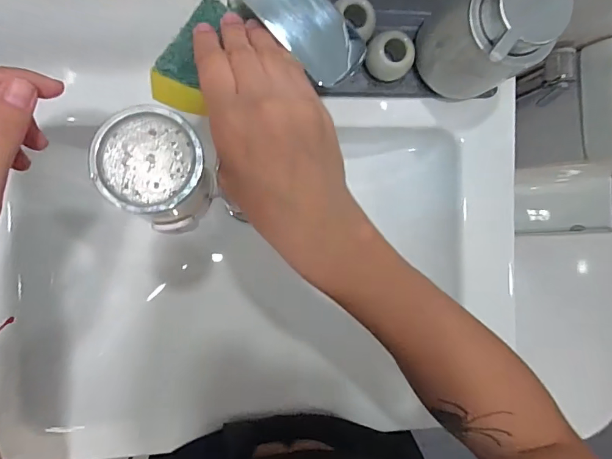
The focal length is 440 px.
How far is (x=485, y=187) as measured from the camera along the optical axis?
18.37 inches

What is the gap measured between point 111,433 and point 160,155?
0.31 metres

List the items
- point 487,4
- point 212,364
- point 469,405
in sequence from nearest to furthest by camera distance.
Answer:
point 469,405, point 487,4, point 212,364

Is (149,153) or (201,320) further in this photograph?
(201,320)

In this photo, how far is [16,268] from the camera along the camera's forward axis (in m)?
0.40

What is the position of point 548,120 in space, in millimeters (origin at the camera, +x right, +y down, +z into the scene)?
(350, -159, 636)

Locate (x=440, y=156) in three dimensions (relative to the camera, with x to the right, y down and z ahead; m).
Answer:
(0.146, -0.080, 0.477)

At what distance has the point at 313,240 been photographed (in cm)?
23.2

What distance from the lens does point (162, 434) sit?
43.0 cm

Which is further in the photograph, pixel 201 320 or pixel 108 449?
pixel 201 320

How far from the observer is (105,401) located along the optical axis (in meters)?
0.43

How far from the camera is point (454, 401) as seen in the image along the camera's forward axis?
0.28 meters

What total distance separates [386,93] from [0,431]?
1.505 feet

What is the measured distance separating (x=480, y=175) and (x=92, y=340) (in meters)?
0.43

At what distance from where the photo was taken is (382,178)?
1.684 ft

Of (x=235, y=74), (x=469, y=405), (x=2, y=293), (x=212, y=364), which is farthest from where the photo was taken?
(x=212, y=364)

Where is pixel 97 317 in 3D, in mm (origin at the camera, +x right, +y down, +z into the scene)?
(-214, 89, 449)

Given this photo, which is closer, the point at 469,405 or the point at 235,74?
the point at 235,74

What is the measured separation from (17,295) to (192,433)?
0.21 metres

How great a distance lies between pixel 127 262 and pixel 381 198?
11.54 inches

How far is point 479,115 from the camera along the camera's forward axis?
457 mm

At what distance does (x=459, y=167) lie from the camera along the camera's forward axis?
1.524 ft

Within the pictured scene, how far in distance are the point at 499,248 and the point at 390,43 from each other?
24.2 cm
